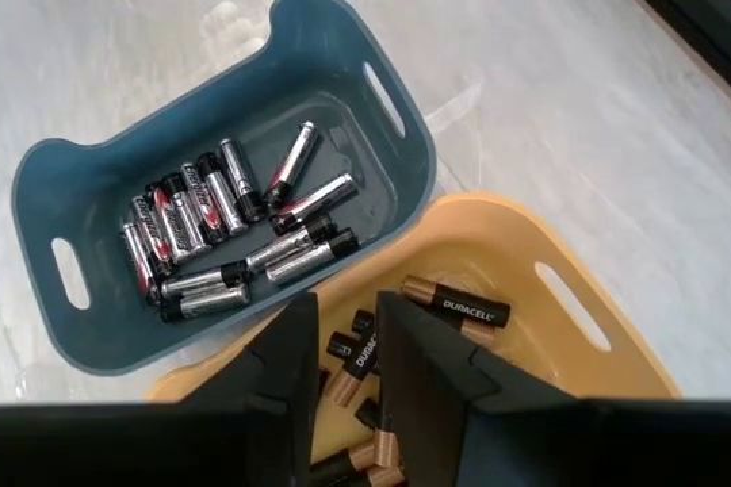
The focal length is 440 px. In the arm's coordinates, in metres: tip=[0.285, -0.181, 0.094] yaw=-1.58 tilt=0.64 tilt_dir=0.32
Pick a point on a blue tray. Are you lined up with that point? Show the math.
Blue tray: at (52, 176)
Where the gripper would land, going straight down: (377, 333)
Offset right in the picture ≈ -0.134 m
Offset up in the picture ≈ 0.066 m
Picture right, in the arm's axes = (cos(yaw), sin(yaw)) = (cos(-1.58), sin(-1.58)) = (-0.009, -1.000)
Picture up, in the arm's axes = (-sin(yaw), cos(yaw)) = (1.000, -0.009)
Move = offset right * picture right + offset up * picture up = -0.134 * (-0.009, -1.000) + 0.066 * (1.000, -0.009) = (0.067, 0.133) m
Goal = tip + move = (0.285, -0.181) + (0.067, 0.133) = (0.352, -0.048) m
Length of the move = sqrt(0.067^2 + 0.133^2) = 0.149 m
Lined up (within 0.02 m)? 0.149 >= 0.02, so no
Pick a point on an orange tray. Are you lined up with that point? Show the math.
Orange tray: at (551, 337)
Where the gripper would land, going straight down: (377, 333)
Offset right in the picture ≈ 0.067 m
Offset up in the picture ≈ -0.003 m
Picture right, in the arm's axes = (cos(yaw), sin(yaw)) = (cos(-1.58), sin(-1.58)) = (-0.009, -1.000)
Picture up, in the arm's axes = (-sin(yaw), cos(yaw)) = (1.000, -0.009)
Move = offset right * picture right + offset up * picture up = 0.067 * (-0.009, -1.000) + (-0.003) * (1.000, -0.009) = (-0.004, -0.067) m
Goal = tip + move = (0.285, -0.181) + (-0.004, -0.067) = (0.281, -0.248) m
Length of the move = sqrt((-0.004)^2 + (-0.067)^2) = 0.067 m
Lined up (within 0.02 m)? 0.067 >= 0.02, so no
